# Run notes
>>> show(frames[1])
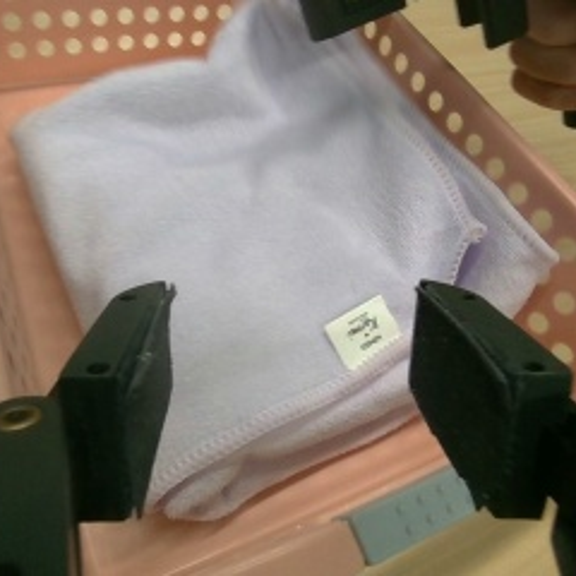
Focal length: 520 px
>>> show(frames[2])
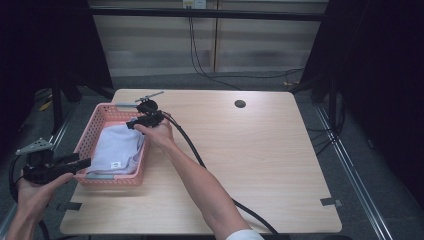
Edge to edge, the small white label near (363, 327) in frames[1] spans 0.020 m.
